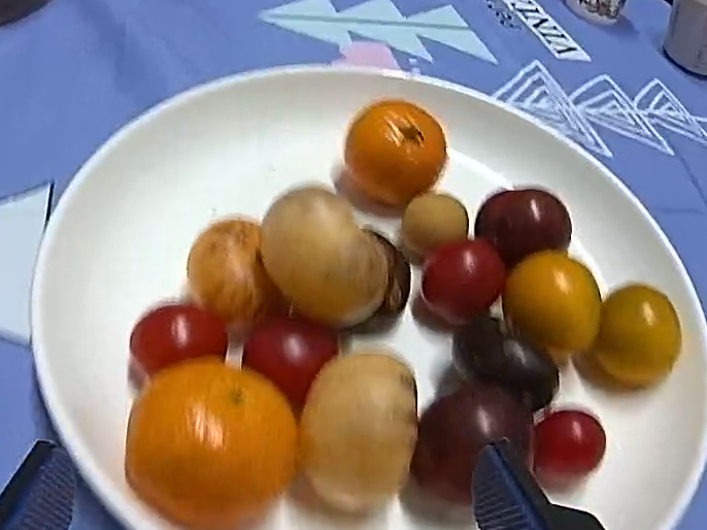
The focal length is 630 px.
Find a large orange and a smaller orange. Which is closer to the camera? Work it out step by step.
Large orange: at (211, 442), depth: about 15.6 cm
Smaller orange: at (394, 151), depth: about 25.8 cm
Depths: 15.6 < 25.8
Closer to the camera: large orange
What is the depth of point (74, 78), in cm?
34.7
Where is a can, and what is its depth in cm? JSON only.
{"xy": [703, 20], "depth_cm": 41.5}
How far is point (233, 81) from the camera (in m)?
0.284
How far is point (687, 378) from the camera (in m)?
0.205
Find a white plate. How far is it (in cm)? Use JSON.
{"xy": [108, 241], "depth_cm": 23.6}
